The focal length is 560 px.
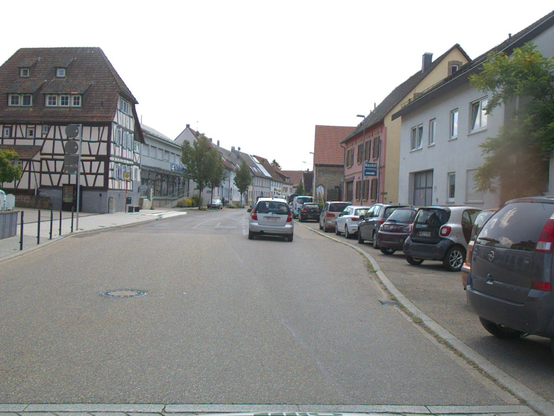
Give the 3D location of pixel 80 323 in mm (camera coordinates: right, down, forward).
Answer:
(-2386, 1343, 6763)

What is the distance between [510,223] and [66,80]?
43.5 meters

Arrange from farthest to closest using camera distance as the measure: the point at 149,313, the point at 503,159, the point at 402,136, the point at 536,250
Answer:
the point at 402,136 > the point at 503,159 > the point at 149,313 > the point at 536,250

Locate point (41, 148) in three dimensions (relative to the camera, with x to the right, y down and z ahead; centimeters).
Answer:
(-1784, -425, 4198)

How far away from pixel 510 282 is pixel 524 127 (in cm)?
1482

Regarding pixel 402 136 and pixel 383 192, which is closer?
pixel 402 136

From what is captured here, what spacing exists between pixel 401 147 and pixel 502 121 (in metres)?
14.1

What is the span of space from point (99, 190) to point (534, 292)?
39.4 meters

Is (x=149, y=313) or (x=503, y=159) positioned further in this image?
(x=503, y=159)

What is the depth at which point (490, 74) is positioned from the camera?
19.5 meters

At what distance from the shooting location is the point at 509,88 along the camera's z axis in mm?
20028

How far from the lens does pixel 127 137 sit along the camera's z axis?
46.1 metres

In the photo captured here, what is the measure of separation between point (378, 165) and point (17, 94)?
1116 inches

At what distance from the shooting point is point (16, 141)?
42.6 metres

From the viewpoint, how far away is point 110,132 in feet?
135

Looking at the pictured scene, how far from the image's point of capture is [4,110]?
43.4 meters

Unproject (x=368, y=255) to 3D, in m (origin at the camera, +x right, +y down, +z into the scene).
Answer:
(2.79, 1.38, 17.05)

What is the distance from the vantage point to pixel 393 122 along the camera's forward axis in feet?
136

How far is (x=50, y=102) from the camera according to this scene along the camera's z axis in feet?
141

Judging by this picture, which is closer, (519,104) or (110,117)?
(519,104)

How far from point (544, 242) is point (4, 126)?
44811mm

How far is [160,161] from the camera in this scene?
70.1m

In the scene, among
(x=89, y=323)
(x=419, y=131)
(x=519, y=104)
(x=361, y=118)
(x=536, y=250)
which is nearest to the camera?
(x=536, y=250)
